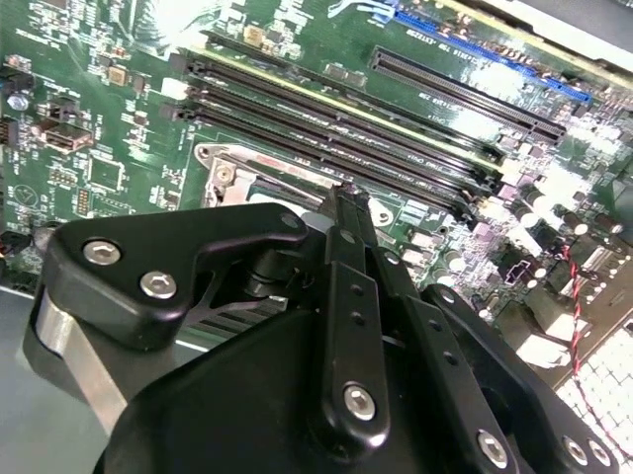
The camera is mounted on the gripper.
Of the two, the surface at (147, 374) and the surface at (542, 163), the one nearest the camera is the surface at (147, 374).
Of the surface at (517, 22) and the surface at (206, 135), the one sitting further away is the surface at (206, 135).
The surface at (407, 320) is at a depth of 9.3 centimetres.
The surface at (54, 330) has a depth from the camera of 7.3 centimetres.
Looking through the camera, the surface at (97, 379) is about 6.8 centimetres away.
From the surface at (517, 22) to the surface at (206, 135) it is 13.5 centimetres.
